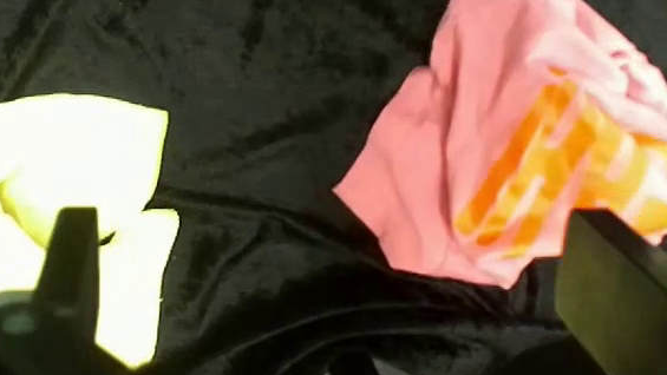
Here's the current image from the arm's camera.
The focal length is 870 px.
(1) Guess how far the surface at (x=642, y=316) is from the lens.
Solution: ~5.8 inches
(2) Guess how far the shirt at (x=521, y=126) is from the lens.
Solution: ~19.4 inches
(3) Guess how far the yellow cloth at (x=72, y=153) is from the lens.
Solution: ~20.2 inches
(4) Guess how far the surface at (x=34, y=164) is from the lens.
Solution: ~19.9 inches
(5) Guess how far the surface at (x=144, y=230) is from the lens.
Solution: ~21.3 inches
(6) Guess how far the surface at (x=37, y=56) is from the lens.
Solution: ~20.3 inches
